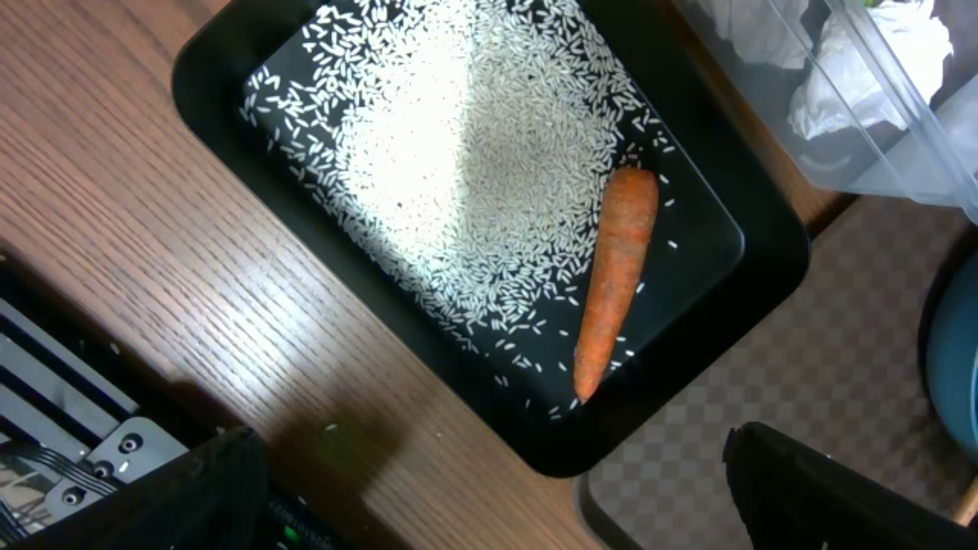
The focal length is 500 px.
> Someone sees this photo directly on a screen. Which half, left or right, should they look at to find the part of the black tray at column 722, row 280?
Right
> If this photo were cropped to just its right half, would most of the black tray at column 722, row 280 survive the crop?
Yes
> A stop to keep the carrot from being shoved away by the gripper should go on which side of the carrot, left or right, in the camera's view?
Right
